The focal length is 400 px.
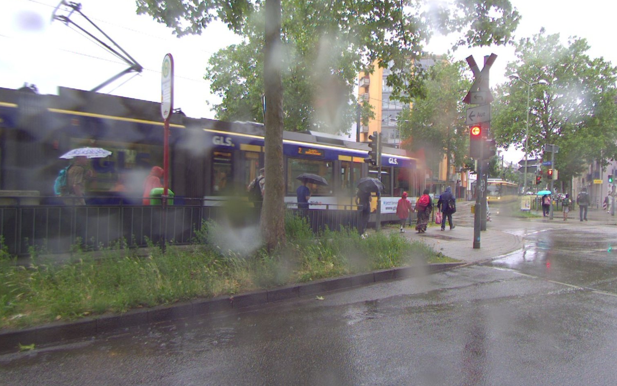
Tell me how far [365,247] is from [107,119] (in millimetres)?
6378

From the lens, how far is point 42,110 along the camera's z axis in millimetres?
8363

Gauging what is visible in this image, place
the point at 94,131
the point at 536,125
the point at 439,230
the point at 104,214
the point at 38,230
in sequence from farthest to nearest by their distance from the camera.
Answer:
the point at 536,125 → the point at 439,230 → the point at 94,131 → the point at 104,214 → the point at 38,230

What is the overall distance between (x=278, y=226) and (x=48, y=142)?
525cm

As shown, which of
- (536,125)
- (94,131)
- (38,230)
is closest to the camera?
(38,230)

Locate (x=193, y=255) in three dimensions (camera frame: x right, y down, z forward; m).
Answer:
(-2.01, 1.06, 7.11)

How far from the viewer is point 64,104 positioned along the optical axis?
28.9ft

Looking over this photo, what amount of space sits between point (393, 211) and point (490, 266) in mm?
6877

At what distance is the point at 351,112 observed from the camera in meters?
32.6

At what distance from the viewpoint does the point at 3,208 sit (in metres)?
5.93

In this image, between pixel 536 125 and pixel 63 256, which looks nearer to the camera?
pixel 63 256

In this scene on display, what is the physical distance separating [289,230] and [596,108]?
119 ft

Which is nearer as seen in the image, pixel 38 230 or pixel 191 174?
pixel 38 230

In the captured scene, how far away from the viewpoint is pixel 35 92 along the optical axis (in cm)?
846

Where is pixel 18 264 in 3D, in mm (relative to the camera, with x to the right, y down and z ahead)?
(-4225, 1005, 6014)

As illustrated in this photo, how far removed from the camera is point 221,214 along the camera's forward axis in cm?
827

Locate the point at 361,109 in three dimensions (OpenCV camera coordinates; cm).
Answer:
(432, -645, 3208)

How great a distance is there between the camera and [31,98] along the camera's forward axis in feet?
27.6

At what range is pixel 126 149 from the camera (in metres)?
9.35

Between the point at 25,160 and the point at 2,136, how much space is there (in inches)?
22.9

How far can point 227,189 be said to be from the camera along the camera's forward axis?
37.2 feet

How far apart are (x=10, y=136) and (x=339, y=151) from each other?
9.47 m

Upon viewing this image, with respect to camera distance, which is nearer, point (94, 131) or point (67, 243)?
point (67, 243)
